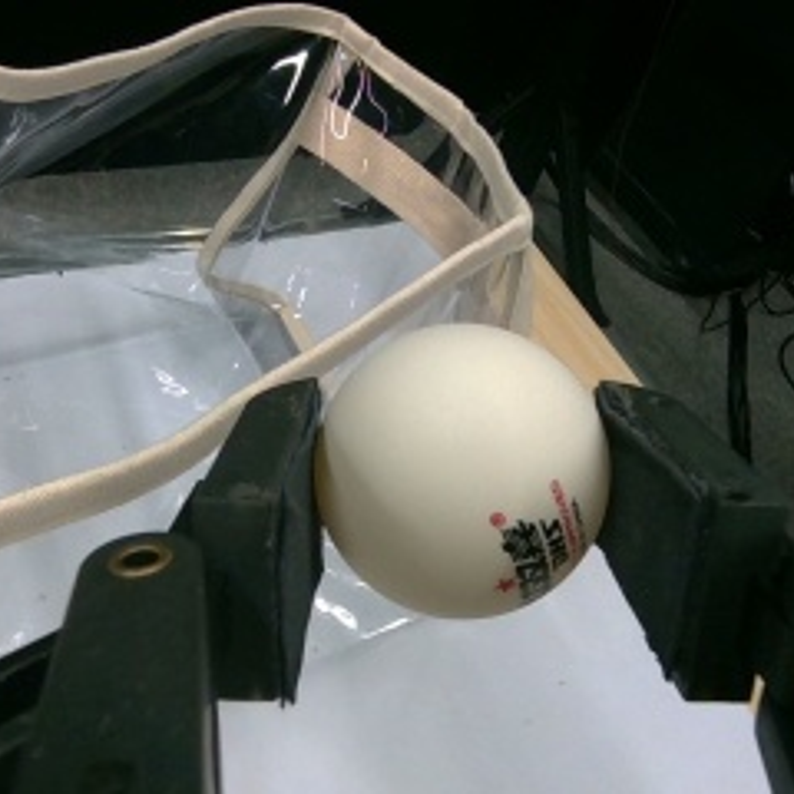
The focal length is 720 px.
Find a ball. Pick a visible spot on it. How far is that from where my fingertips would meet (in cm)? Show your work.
Where the fingertips would meet: at (456, 438), depth ≈ 11.2 cm
Ball: at (461, 464), depth ≈ 8.2 cm
Forward = object depth − fingertip depth = 8.2 − 11.2 = -3.0 cm
Right of the fingertips ≈ -0.2 cm
Down from the fingertips ≈ 0.1 cm
Distance = √(forward² + right² + down²) = √((-3.0)² + (-0.2)² + 0.1²) = 3.0 cm
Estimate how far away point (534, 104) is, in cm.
136.3
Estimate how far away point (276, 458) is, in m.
0.080
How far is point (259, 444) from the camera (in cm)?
8.4
